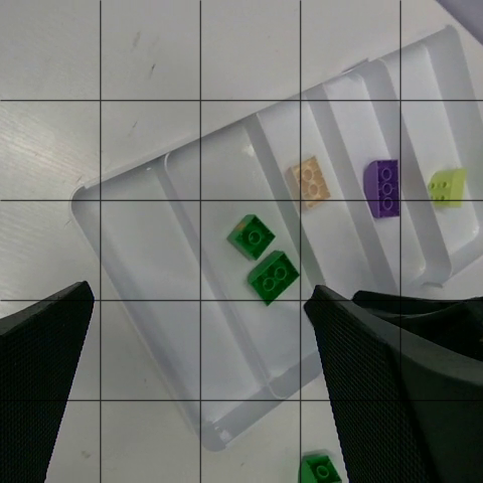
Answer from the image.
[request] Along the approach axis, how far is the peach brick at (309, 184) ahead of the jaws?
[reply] Something like 0.219 meters.
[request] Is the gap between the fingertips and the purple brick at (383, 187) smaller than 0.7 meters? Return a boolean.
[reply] True
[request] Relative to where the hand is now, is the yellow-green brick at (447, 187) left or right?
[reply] Right!
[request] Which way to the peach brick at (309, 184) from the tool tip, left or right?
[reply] Pretty sure it's right.
